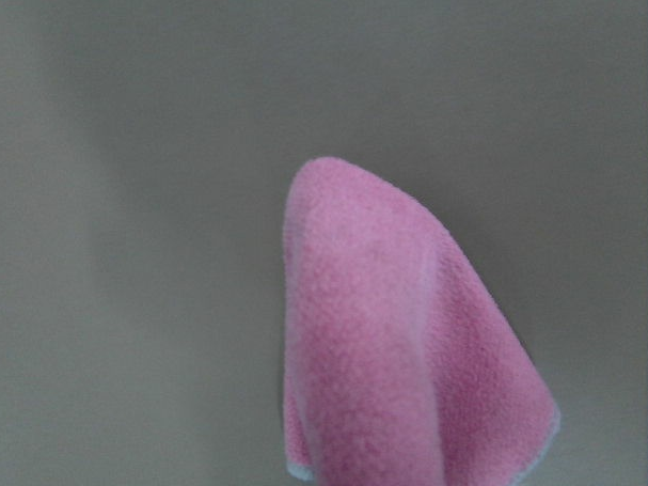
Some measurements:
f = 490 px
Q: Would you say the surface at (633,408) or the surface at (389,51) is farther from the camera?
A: The surface at (633,408)
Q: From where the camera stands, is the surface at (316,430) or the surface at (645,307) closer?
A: The surface at (316,430)
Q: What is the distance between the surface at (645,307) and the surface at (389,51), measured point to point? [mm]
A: Roughly 125 mm
